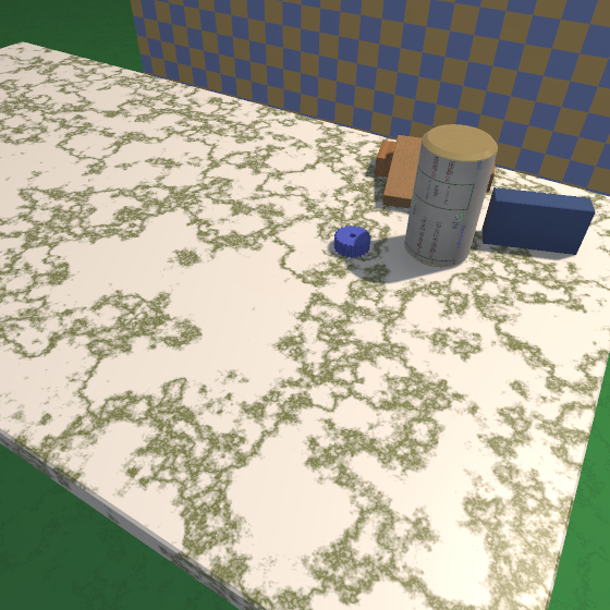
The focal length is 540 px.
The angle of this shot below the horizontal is 43°.
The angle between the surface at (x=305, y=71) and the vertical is 0°.
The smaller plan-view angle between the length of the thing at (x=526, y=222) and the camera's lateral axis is 11°.
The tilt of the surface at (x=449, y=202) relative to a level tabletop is 90°.
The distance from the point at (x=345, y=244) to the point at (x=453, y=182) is 12.2 centimetres.
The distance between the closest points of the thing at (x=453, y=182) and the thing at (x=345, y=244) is 3.6 centimetres.
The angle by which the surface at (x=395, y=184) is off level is 21°.
